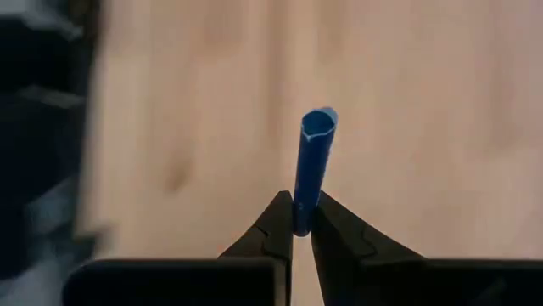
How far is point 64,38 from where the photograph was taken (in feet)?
0.890

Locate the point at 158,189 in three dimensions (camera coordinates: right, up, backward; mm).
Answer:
(-108, -33, -257)

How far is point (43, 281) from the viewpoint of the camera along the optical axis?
0.798 ft

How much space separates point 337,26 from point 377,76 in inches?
2.60

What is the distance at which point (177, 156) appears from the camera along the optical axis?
261 millimetres

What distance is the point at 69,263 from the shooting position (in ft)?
0.795

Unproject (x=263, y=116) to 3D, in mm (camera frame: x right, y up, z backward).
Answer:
(-9, 37, -268)

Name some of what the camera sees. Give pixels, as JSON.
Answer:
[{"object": "slim blue pen", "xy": [311, 167]}]

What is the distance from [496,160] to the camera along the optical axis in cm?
26.9

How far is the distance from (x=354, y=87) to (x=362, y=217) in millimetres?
127

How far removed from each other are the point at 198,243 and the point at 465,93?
0.992 feet

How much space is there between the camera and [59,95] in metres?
0.265

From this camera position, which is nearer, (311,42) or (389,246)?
(389,246)

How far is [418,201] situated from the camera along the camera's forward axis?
262 millimetres

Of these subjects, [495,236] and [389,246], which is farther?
[495,236]

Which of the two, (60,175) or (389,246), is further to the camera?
(60,175)

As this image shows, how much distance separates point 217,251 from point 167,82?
0.170 m

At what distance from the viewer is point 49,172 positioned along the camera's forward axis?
0.839 ft
